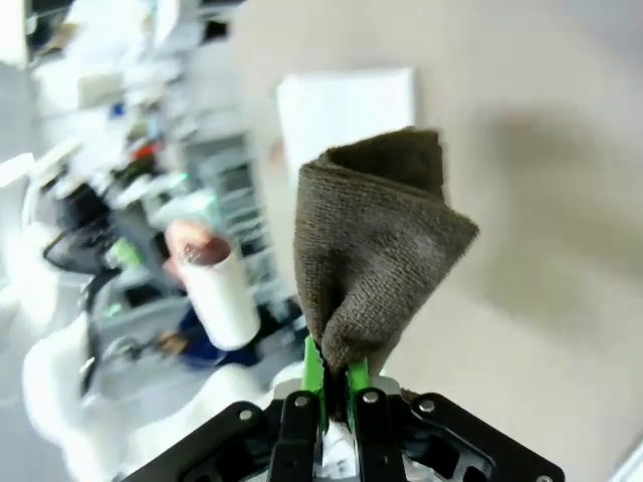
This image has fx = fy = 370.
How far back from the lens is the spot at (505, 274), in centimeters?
31 centimeters

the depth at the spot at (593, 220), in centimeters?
20 centimeters

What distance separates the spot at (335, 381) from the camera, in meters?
0.12 meters

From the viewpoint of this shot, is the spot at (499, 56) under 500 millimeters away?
yes

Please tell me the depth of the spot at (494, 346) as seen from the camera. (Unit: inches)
14 inches

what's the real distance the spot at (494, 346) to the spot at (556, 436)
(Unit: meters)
0.12 meters

